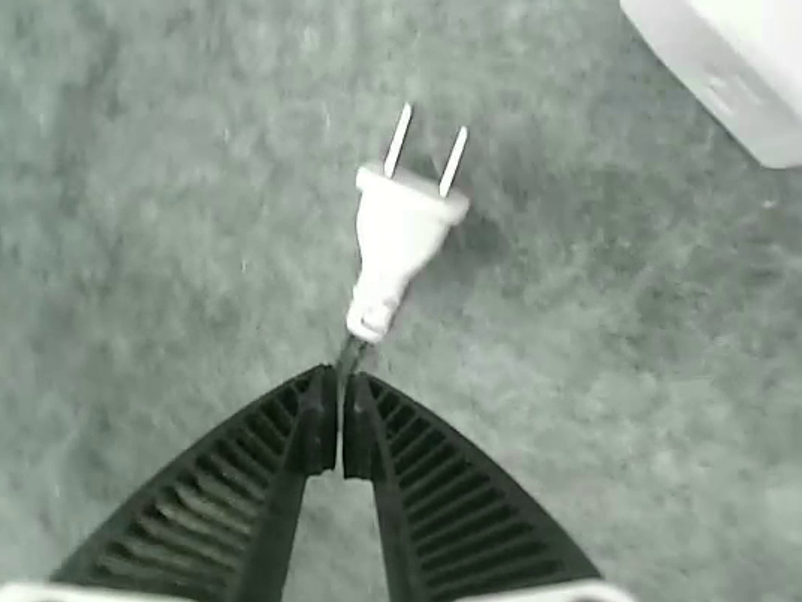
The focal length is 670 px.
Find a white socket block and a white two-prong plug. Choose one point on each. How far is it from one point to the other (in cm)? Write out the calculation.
White socket block: at (753, 27), depth ≈ 11.4 cm
White two-prong plug: at (409, 229), depth ≈ 14.6 cm
Gap across the image ≈ 6.5 cm
Depth gap = 14.6 - 11.4 = 3.2 cm
Distance = √(gap across the image² + depth gap²) = √(6.5² + 3.2²) = 7.2 cm
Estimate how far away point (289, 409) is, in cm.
11.6
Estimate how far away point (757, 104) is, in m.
0.124
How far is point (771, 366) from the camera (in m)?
0.150
